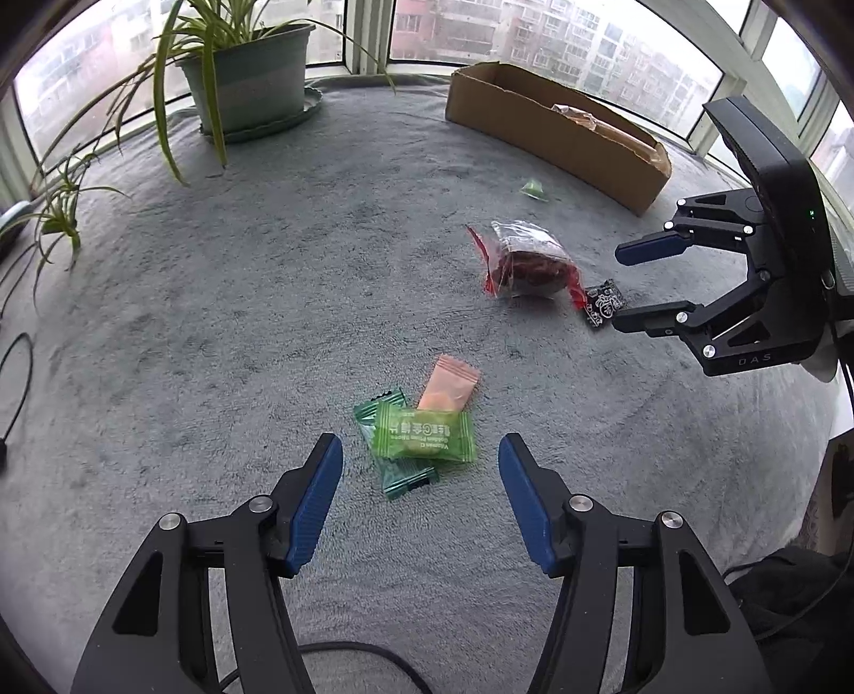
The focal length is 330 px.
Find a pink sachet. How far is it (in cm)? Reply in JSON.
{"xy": [452, 381], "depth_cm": 16.1}
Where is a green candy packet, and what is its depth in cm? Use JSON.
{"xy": [404, 432], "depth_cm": 13.9}
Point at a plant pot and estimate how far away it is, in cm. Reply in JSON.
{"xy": [265, 97], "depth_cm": 22.1}
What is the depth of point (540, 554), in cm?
6.6
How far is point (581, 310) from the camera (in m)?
0.20
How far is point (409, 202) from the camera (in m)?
0.23
